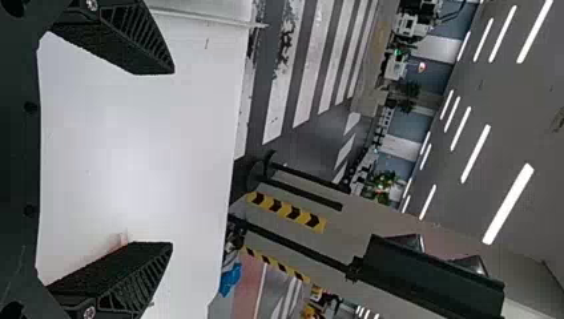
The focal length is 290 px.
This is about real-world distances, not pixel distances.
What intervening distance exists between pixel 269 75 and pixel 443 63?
1391.1 cm

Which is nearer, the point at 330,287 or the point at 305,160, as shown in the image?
the point at 330,287

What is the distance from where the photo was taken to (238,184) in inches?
102.12

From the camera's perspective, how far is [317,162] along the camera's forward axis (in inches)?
206.19

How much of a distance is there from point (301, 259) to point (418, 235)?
4.160ft

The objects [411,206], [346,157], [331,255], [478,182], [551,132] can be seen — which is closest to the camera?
[331,255]

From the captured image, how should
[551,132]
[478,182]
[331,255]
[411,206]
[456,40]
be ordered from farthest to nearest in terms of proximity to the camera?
[456,40]
[411,206]
[478,182]
[551,132]
[331,255]

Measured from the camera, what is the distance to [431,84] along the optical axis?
13.887m

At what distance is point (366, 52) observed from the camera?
610.5 centimetres

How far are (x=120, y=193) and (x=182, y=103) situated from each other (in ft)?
0.602

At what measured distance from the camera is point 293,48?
2.712 m

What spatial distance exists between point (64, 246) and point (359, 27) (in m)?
5.256

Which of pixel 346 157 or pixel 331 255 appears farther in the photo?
pixel 346 157

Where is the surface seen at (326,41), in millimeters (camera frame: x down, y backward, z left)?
(-1410, -3479, -537)

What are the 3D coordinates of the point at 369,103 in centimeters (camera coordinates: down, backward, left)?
(-127.3, -663.7, -200.2)

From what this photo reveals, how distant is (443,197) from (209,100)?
7581 millimetres

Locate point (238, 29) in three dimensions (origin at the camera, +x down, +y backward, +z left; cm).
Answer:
(-26.3, -58.9, 8.9)

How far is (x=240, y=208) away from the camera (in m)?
2.781

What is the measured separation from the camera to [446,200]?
6586mm

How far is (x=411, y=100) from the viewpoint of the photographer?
14.116 metres

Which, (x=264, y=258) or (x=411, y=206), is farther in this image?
(x=411, y=206)

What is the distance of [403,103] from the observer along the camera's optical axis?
14297 mm

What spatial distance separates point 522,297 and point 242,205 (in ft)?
7.759
